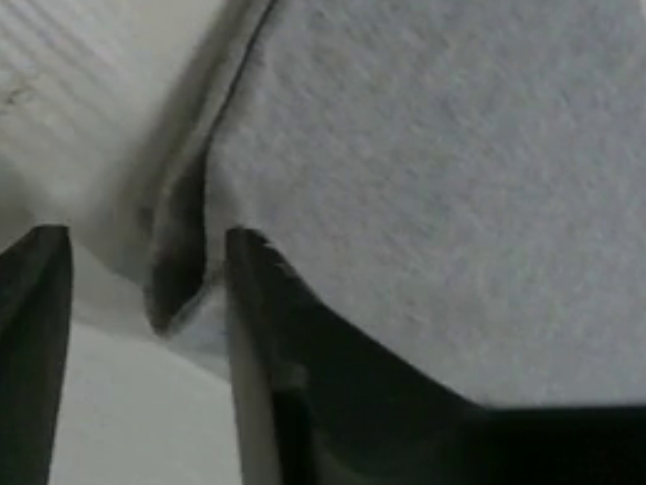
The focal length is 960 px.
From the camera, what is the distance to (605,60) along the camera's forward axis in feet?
0.948

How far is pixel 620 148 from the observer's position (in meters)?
0.323

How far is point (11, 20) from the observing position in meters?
0.137

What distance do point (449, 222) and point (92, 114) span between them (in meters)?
0.120

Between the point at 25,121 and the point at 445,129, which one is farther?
the point at 445,129

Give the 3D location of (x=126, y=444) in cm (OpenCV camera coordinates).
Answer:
(-3.8, 3.9, 18.8)

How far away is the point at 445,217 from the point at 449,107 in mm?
29

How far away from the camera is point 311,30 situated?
18.7cm

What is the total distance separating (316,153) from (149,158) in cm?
4.3

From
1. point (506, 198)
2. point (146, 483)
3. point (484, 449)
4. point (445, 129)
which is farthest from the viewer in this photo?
point (506, 198)

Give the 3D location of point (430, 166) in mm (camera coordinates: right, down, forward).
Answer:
(25, -19, 238)

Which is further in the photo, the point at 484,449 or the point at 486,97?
the point at 486,97

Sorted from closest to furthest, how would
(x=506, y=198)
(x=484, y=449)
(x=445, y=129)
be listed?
(x=484, y=449) → (x=445, y=129) → (x=506, y=198)

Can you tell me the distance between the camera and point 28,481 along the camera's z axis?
0.103m

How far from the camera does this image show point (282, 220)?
0.197 metres

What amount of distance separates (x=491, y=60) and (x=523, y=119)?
0.099 ft

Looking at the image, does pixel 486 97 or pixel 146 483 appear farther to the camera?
pixel 486 97

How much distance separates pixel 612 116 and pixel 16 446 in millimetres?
252

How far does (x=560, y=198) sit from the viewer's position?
0.301 metres

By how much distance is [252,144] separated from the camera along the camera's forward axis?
18.3cm

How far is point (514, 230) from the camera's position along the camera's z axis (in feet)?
0.928

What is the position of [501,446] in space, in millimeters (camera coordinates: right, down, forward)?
(6, 7, 35)
